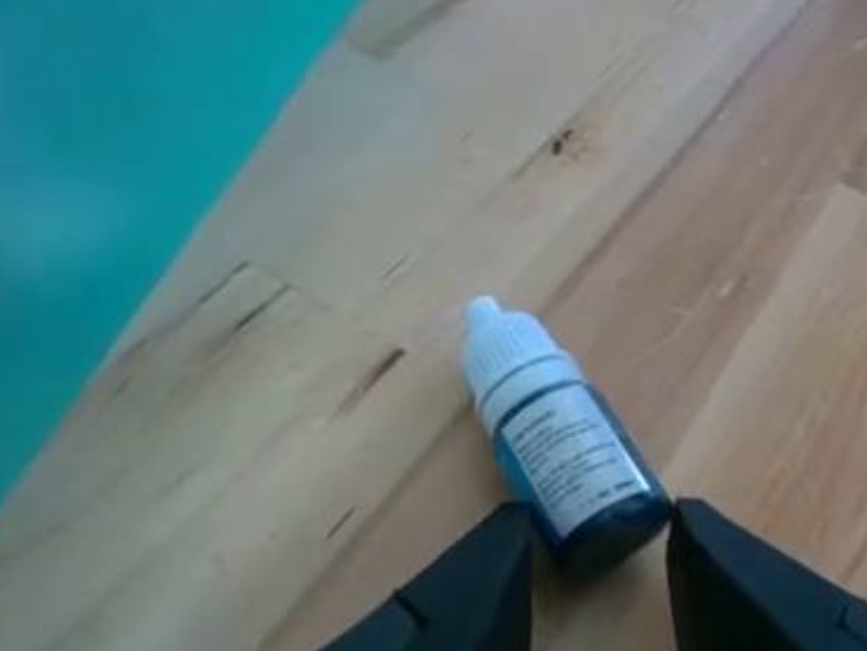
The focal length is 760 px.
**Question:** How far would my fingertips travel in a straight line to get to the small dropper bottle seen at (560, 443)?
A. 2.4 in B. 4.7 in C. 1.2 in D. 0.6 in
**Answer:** D

